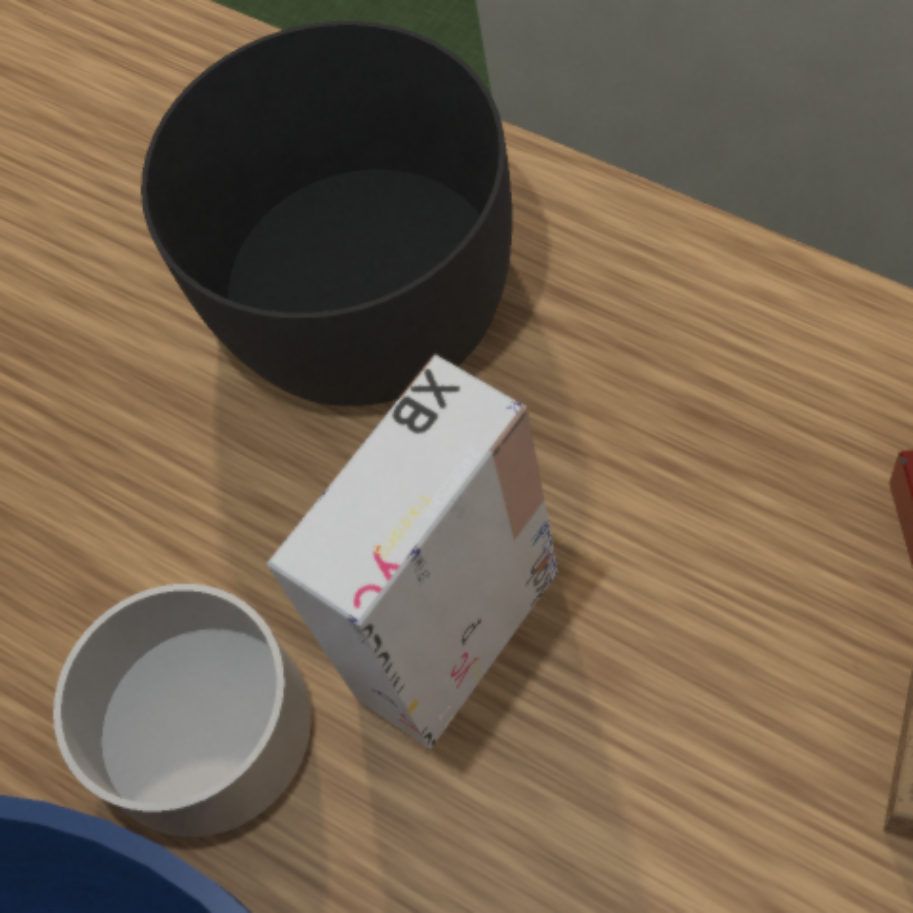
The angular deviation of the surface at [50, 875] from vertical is 14°.
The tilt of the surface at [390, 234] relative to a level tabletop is 0°.
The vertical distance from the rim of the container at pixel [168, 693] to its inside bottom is 3 cm.
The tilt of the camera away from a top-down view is 28°.
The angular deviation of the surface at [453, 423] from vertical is 90°.
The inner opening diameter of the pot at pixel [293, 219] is 10 cm.
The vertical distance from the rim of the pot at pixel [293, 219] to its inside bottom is 6 cm.
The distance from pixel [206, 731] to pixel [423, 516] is 12 cm.
